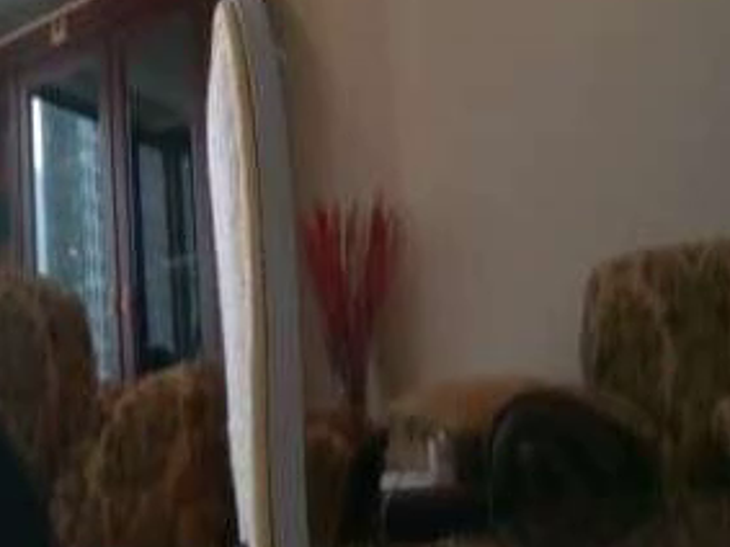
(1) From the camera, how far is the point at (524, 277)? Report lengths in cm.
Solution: Somewhere near 267.5 centimeters.
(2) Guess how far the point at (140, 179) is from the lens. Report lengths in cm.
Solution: The depth is 310.3 centimeters.
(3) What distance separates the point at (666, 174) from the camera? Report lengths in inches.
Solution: The camera is 99.7 inches from the point at (666, 174).
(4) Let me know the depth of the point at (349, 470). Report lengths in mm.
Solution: I'd say 1566 millimeters.
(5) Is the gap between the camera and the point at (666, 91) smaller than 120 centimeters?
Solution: No.
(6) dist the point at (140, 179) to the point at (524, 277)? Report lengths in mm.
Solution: About 1429 millimeters apart.
